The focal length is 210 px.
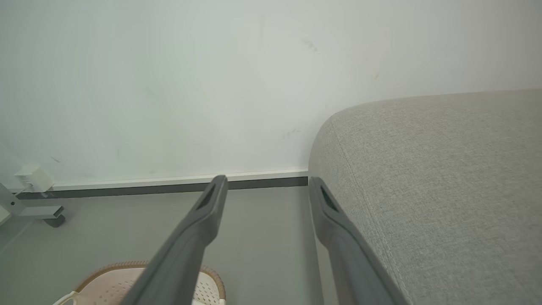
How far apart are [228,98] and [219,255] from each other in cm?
42.4

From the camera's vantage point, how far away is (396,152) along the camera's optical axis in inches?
10.10

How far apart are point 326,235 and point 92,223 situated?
0.905 m

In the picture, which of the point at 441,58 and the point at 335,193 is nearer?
the point at 335,193

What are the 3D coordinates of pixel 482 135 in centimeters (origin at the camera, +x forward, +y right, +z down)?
(23.4, 25.5, -4.0)

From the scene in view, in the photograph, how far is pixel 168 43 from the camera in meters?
0.472

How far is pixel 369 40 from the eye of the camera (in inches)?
17.69

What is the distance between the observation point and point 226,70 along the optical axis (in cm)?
50.5

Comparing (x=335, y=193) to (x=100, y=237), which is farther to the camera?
(x=100, y=237)

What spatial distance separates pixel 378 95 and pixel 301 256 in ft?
1.504

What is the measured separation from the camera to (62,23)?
1.470ft

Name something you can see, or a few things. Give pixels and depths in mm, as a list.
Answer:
- grey seat [444,182]: 202 mm

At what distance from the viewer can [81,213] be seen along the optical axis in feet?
2.426

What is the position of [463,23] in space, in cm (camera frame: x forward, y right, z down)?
(41.2, 42.0, -31.8)

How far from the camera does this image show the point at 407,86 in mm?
505

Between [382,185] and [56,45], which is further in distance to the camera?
[56,45]

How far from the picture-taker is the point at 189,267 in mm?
66

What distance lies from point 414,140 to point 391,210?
0.115 m
